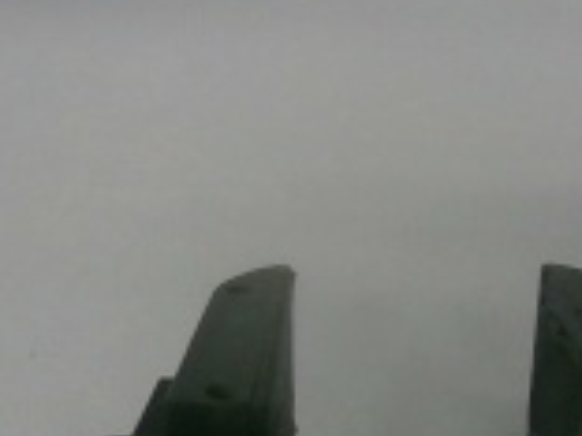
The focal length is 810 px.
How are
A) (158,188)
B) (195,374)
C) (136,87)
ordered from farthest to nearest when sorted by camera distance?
(136,87)
(158,188)
(195,374)

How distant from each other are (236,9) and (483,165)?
0.085 metres

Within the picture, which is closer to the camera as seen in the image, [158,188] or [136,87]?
[158,188]

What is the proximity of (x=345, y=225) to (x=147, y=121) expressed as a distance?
59 millimetres

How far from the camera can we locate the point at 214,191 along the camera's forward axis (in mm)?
166

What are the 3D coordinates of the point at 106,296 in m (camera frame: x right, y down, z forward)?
(-0.035, 0.015, 0.155)

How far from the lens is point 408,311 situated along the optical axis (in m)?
0.136

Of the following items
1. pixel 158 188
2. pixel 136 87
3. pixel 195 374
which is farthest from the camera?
pixel 136 87

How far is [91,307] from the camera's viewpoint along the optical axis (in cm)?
15.4

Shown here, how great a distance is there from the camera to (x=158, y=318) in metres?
0.148

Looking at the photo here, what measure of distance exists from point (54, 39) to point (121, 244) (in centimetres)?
8.0

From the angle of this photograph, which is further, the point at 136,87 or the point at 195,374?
the point at 136,87

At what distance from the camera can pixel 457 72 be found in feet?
0.564

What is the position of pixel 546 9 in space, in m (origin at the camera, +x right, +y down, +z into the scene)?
(0.057, -0.046, 0.179)

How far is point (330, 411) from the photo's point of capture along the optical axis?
0.127 meters

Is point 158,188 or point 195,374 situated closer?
point 195,374

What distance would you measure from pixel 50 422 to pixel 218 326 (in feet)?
0.215

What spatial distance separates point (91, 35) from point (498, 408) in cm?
14.6

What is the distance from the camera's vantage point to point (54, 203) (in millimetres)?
176

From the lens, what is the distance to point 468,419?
0.394 ft

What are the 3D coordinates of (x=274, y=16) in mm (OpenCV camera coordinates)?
(-4, -48, 201)

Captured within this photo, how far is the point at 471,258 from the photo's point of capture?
14.0 centimetres

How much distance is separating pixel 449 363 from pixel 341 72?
0.257ft
